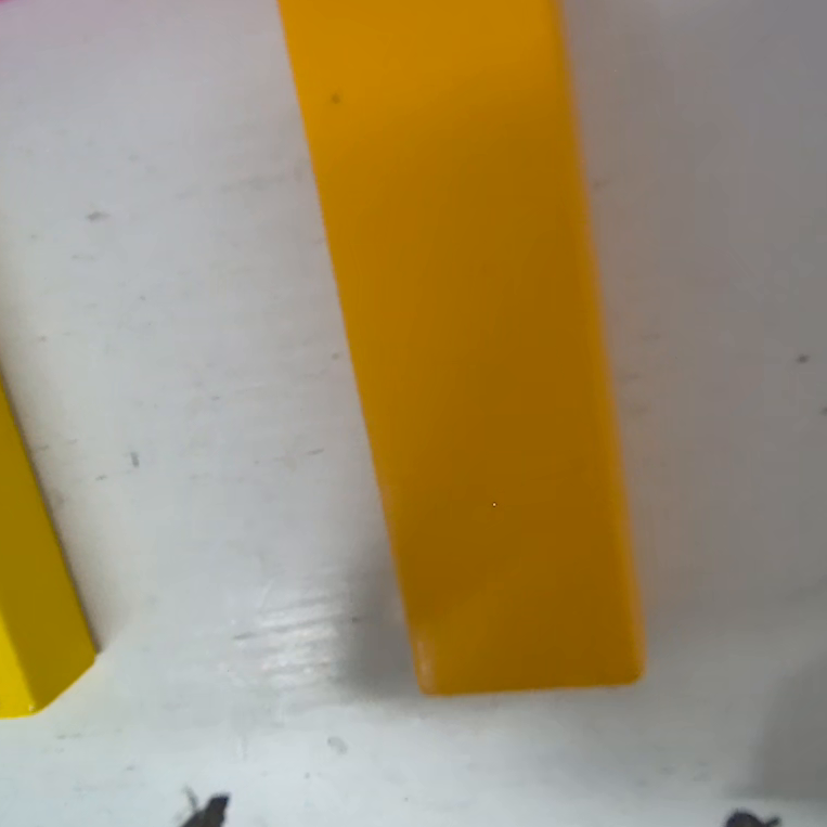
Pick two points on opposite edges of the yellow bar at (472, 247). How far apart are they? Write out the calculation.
Actual size: about 3.0 cm
Edges: (334, 267), (586, 231)
Apparent size = sqrt((586 - 334)^2 + (267 - 231)^2) = 255 px
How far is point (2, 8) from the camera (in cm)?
10.1
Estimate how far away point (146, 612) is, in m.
0.12
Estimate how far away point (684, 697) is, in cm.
10.8
